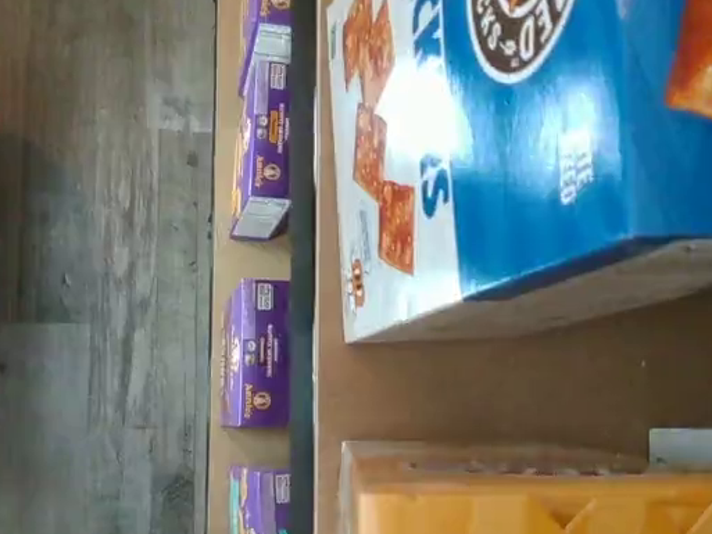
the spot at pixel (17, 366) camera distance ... 982mm
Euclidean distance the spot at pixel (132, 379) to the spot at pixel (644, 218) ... 939mm
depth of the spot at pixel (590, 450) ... 355mm
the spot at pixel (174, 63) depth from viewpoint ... 1096mm
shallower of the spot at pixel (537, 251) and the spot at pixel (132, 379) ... the spot at pixel (537, 251)
